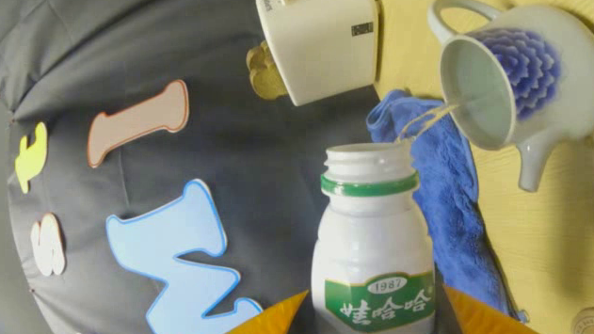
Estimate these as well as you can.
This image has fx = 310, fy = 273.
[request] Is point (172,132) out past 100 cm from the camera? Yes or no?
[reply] No
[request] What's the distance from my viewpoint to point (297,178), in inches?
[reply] About 21.7 in
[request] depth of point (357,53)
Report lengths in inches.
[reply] About 17.8 in
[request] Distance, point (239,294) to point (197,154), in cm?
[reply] About 32.7 cm
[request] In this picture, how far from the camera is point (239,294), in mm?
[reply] About 500 mm
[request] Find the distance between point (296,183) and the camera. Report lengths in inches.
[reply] About 21.7 in
